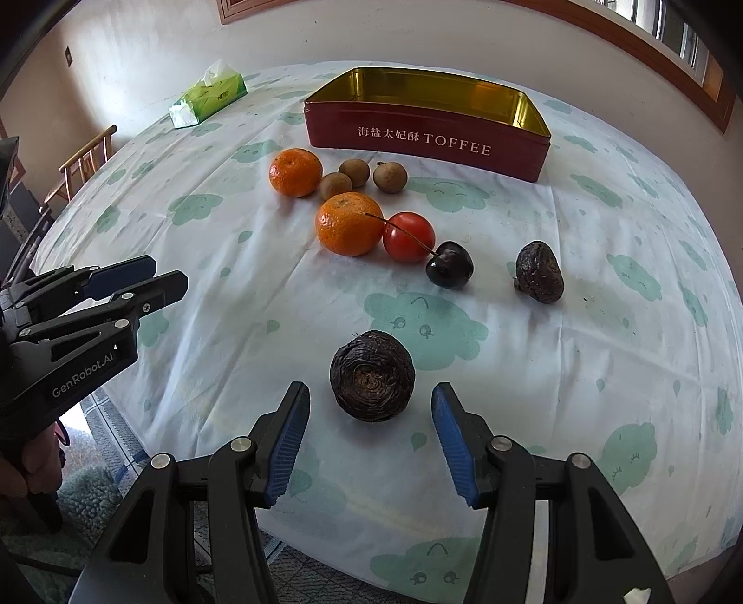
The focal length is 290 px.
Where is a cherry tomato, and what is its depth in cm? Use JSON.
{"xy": [400, 246], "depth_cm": 15.7}
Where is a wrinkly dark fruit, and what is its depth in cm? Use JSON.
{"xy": [372, 374], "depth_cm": 11.7}
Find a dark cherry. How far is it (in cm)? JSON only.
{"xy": [450, 269], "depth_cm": 14.8}
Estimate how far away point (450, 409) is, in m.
0.097
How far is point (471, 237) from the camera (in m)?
0.182
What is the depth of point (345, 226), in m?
0.155
